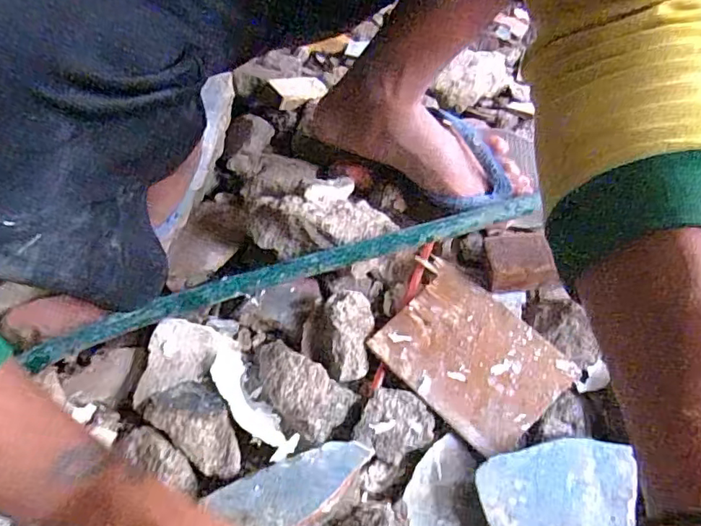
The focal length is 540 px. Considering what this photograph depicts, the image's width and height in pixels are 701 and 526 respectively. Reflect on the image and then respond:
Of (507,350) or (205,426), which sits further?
(507,350)

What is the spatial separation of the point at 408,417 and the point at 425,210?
0.729ft

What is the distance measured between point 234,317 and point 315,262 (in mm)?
106

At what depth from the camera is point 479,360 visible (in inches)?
18.68

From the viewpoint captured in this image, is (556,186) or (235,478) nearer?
(556,186)

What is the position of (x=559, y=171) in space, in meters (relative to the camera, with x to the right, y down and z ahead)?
(0.091, -0.040, 0.233)

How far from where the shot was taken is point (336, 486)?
39.8 cm

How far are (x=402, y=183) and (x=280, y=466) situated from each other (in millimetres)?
313

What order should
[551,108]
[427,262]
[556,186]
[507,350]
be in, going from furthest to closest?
[427,262], [507,350], [551,108], [556,186]

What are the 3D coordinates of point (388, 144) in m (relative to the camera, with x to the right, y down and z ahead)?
(0.036, -0.115, 0.519)

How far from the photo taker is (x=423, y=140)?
1.726 ft

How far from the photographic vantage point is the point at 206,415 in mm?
436

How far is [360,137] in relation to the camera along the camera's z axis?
530mm

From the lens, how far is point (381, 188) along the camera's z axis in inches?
22.83

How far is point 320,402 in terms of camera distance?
450 mm

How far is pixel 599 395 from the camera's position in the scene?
0.47m

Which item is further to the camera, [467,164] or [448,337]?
[467,164]

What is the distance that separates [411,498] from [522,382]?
136 millimetres

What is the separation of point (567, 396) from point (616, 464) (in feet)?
0.23

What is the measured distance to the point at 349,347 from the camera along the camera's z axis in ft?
1.57

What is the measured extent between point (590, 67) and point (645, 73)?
2.5 cm

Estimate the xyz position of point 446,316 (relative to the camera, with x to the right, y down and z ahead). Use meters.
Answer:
(0.089, 0.050, 0.497)

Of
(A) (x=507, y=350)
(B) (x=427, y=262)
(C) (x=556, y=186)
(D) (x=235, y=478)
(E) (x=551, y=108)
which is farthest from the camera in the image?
(B) (x=427, y=262)
